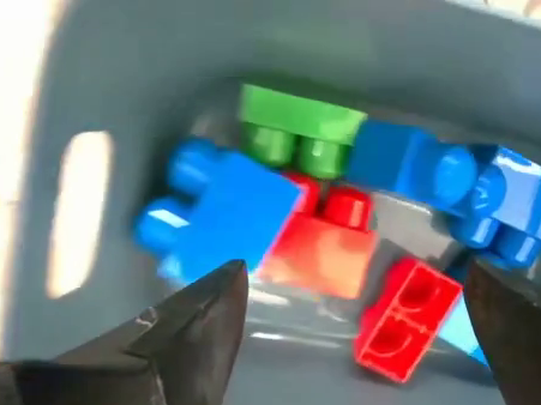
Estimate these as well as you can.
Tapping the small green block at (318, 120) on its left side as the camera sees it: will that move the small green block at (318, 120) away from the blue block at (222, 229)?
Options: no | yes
yes
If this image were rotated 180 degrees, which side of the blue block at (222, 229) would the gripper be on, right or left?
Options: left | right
left
